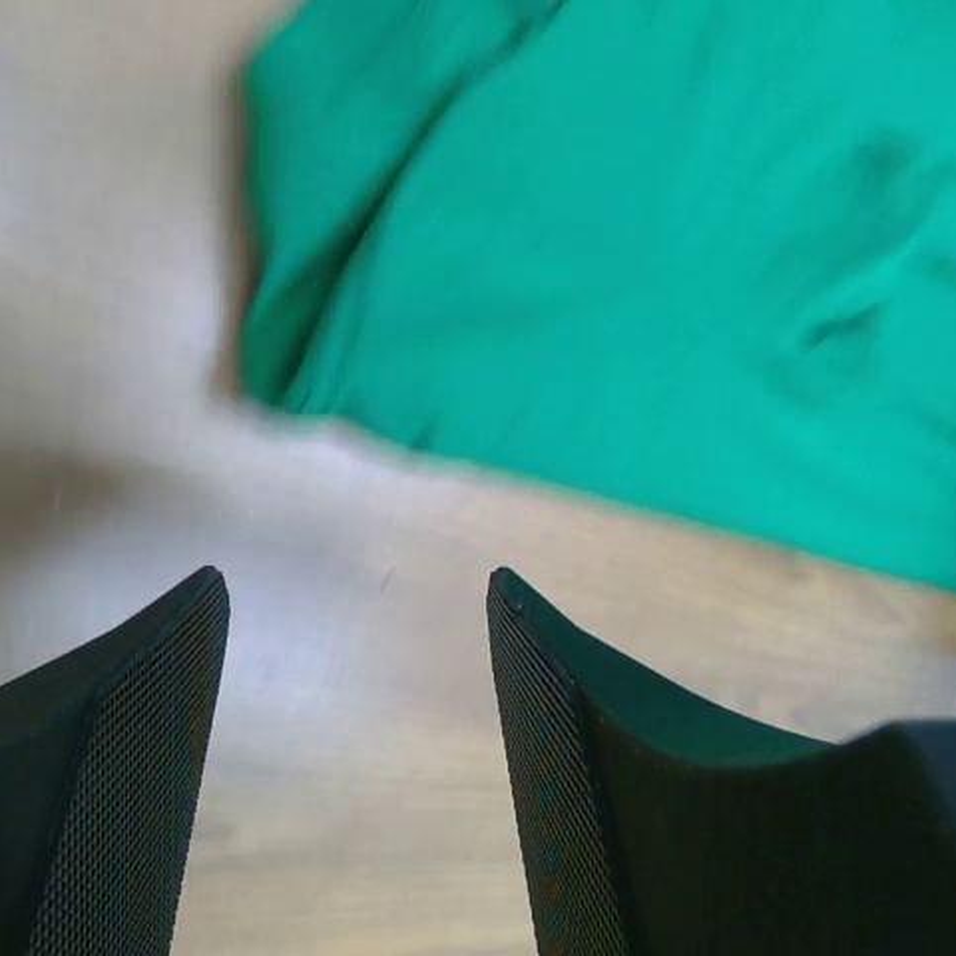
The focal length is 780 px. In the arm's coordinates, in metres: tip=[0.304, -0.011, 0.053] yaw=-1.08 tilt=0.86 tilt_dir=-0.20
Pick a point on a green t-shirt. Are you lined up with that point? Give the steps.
Green t-shirt: pixel (674, 257)
Spot straight below the gripper: (250, 519)
Error right in the image ≈ 0.143 m
Error up in the image ≈ 0.060 m
Image right, in the arm's axes = (cos(yaw), sin(yaw)) = (cos(-1.08), sin(-1.08)) = (0.471, -0.882)
Image up, in the arm's axes = (-sin(yaw), cos(yaw)) = (0.882, 0.471)
Move = error right * image right + error up * image up = 0.143 * (0.471, -0.882) + 0.060 * (0.882, 0.471) = (0.120, -0.098) m
Target = tip + move = (0.304, -0.011) + (0.120, -0.098) = (0.424, -0.109) m
Length of the move = sqrt(0.120^2 + (-0.098)^2) = 0.155 m
Lined up (within 0.02 m)? 0.155 >= 0.02, so no
